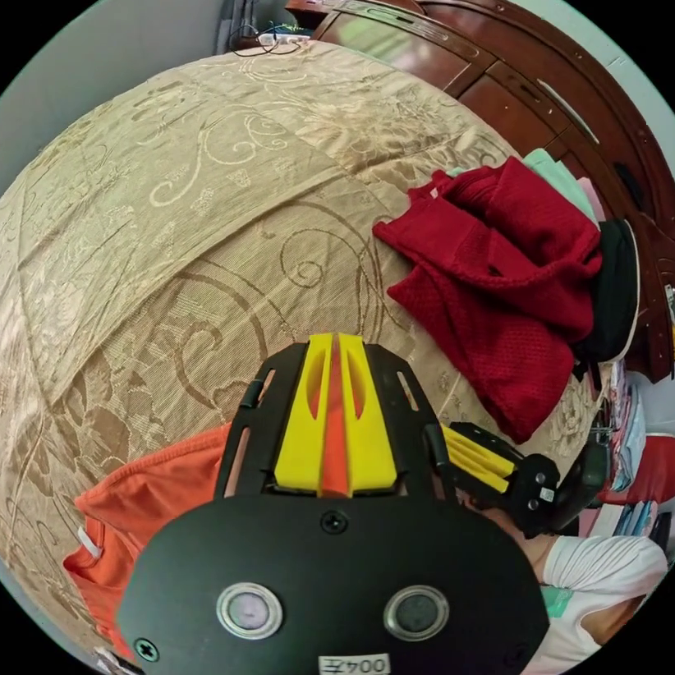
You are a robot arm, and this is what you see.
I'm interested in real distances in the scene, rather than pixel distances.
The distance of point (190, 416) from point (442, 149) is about 76.2 cm.
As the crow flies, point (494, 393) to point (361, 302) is 22.8 cm.
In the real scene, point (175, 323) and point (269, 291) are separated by 12.1 cm, point to point.
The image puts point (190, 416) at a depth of 21.7 cm.
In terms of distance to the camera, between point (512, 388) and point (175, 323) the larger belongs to point (512, 388).
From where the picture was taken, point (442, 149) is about 44.6 cm away.
